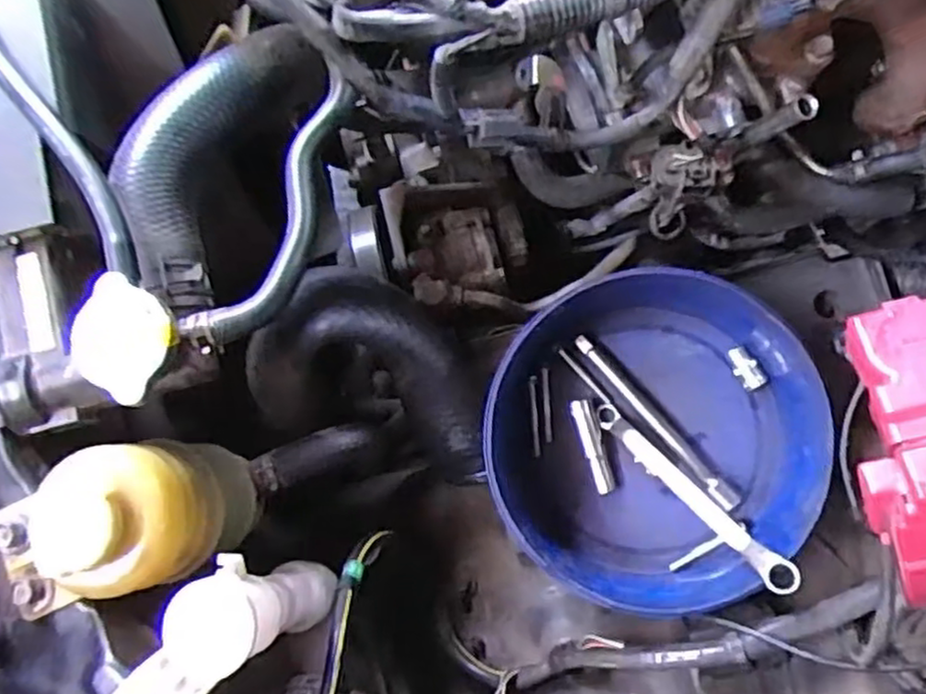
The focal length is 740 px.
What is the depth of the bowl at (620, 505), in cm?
47.2
